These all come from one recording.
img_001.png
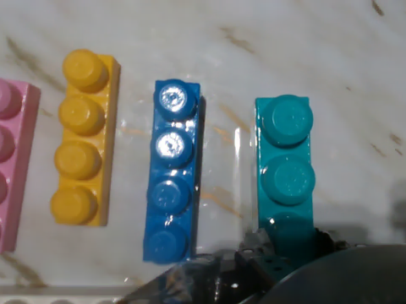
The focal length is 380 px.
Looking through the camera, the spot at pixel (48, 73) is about twenty-six centimetres away.
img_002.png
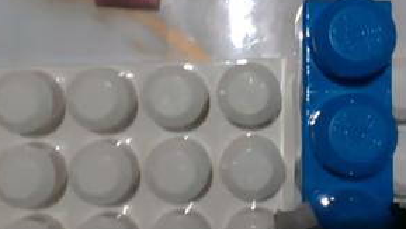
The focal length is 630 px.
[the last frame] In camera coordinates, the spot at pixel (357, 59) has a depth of nineteen centimetres.
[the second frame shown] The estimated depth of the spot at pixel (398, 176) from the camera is twenty-six centimetres.
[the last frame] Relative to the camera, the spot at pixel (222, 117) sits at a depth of twenty-eight centimetres.
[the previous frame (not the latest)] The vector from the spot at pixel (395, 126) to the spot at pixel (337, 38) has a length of seven centimetres.
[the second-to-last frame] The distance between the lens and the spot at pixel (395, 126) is twenty-five centimetres.
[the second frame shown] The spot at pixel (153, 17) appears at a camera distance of thirty-one centimetres.
